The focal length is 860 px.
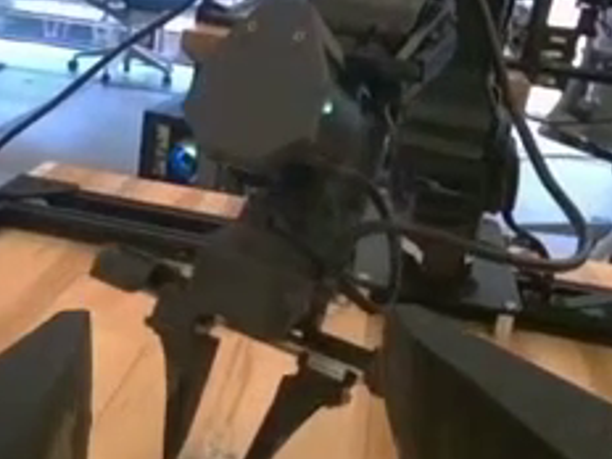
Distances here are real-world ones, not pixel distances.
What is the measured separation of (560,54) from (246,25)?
2095 millimetres

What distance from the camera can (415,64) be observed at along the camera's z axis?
0.425 m

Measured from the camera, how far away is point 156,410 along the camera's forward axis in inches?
19.61

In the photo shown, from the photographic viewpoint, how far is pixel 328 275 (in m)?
0.417

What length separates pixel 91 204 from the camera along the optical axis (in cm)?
74.3

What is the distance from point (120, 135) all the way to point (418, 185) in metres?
3.292

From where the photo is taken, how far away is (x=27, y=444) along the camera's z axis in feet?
0.224

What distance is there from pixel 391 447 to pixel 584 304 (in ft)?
0.805

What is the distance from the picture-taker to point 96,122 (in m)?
3.930

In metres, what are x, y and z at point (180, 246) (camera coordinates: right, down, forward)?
(-0.105, 0.014, 0.702)

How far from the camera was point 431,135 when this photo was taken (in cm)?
63.7

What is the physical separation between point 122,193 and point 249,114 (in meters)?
0.456

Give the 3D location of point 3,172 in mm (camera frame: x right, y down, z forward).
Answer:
(-1169, -217, 3165)

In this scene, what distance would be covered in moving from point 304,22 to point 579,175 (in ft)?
10.879

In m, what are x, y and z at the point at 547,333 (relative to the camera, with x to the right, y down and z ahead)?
(0.175, 0.077, 0.677)

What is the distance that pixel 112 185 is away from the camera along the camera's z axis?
0.810 m

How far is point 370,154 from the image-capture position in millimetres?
430

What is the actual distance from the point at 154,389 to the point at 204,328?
102 millimetres
